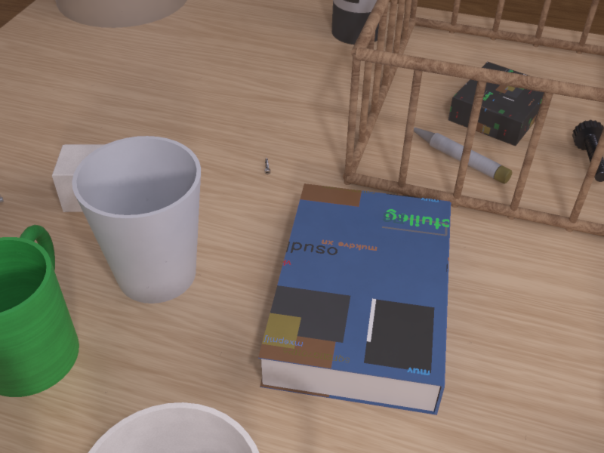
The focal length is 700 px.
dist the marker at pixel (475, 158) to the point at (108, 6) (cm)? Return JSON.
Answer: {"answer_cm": 45.9}
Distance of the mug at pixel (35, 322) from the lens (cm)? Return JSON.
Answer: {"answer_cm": 43.5}
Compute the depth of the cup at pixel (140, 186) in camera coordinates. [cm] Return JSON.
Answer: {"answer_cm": 53.4}
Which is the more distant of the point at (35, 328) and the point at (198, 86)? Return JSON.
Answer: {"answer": "point at (198, 86)"}
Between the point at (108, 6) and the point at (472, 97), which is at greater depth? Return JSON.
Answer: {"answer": "point at (108, 6)"}
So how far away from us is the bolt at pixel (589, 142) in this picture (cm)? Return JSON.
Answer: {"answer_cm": 65.1}
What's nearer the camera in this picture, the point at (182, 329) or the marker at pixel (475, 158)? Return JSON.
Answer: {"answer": "point at (182, 329)"}
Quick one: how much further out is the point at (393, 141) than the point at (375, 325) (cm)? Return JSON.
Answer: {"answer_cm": 20.3}
